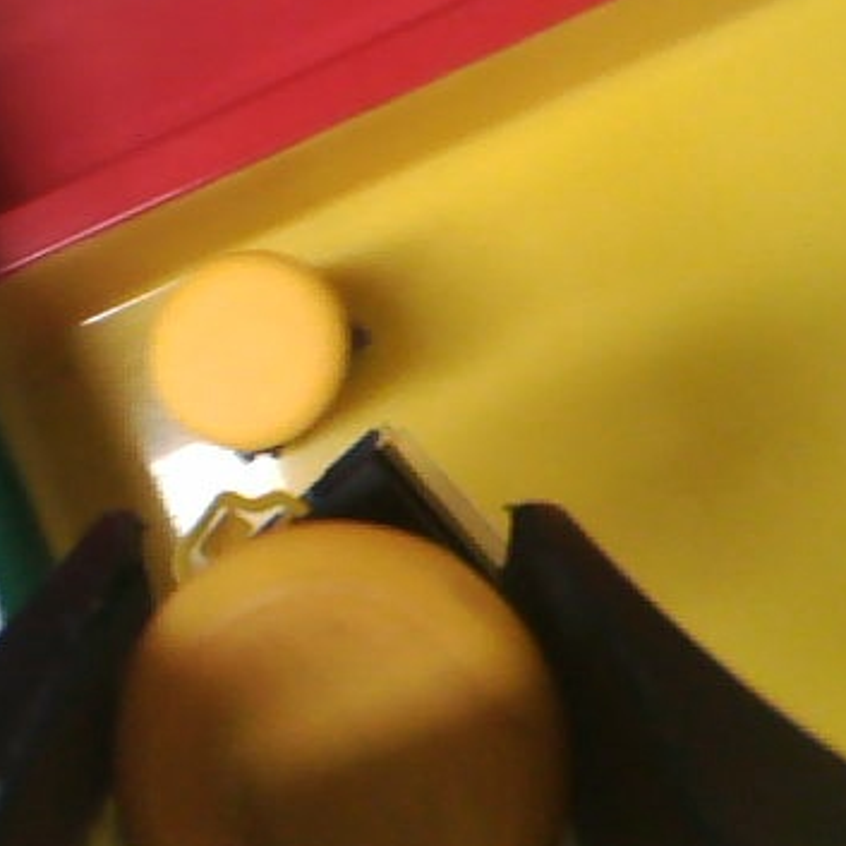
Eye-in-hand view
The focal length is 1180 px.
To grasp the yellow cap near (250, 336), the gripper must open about 4 centimeters.
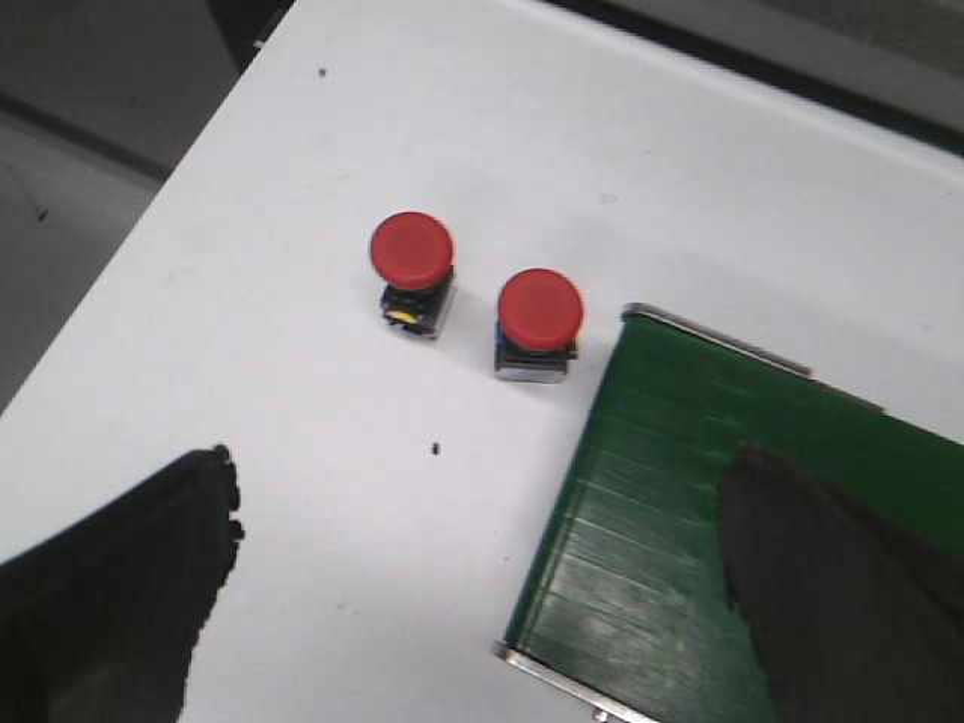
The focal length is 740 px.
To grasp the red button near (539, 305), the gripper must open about 4 centimeters.
